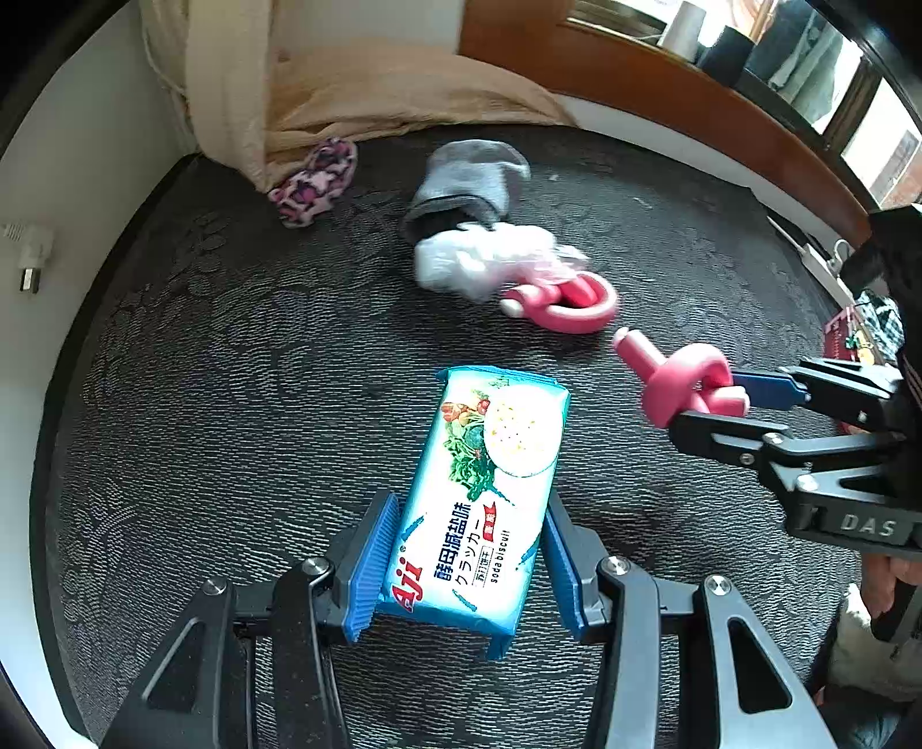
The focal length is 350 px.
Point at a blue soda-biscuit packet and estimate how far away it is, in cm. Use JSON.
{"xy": [462, 558], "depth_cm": 9.4}
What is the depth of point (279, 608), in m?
0.06
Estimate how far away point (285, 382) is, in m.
0.18
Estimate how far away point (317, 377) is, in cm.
18.7
